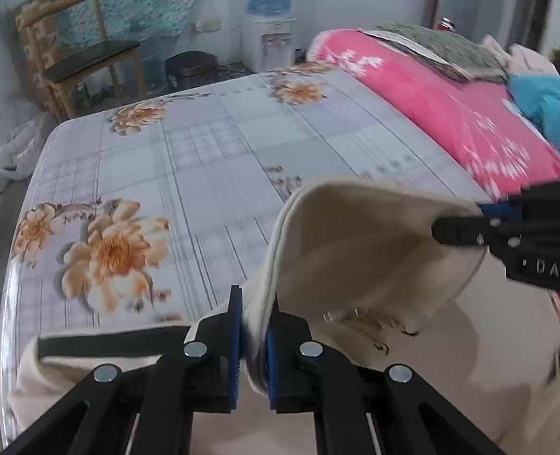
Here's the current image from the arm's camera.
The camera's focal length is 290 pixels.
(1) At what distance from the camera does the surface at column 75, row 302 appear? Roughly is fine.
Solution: 21 centimetres
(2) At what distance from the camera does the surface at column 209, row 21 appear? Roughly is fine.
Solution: 142 centimetres
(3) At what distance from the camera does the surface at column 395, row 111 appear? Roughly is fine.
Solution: 42 centimetres
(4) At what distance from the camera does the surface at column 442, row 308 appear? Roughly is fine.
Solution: 22 centimetres
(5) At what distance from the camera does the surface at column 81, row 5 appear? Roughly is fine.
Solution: 97 centimetres
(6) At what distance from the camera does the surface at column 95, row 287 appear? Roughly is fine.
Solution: 22 centimetres
